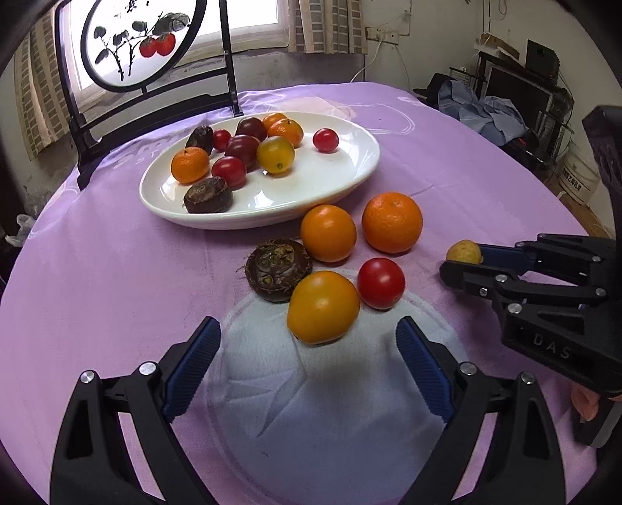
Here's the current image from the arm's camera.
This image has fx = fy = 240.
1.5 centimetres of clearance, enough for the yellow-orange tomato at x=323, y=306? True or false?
false
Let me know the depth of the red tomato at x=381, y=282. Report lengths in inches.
Roughly 5.2 inches from the viewpoint.
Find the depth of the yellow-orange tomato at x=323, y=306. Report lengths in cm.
I'd estimate 11.4 centimetres.
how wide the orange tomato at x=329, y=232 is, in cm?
The orange tomato at x=329, y=232: about 3.6 centimetres.
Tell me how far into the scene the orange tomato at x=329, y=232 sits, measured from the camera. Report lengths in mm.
That's 148 millimetres.
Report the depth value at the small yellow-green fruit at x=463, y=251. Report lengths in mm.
133 millimetres.
